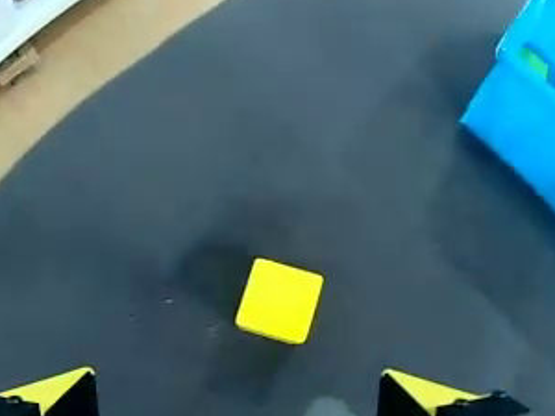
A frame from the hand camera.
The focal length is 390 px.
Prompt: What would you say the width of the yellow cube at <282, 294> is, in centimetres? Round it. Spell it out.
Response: three centimetres

